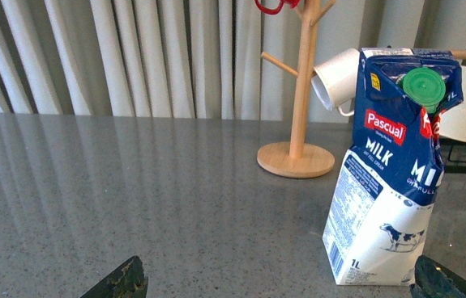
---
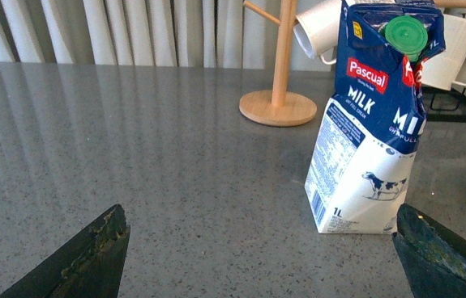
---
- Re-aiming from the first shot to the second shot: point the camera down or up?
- down
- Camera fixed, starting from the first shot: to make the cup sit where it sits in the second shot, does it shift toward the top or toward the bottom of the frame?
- toward the top
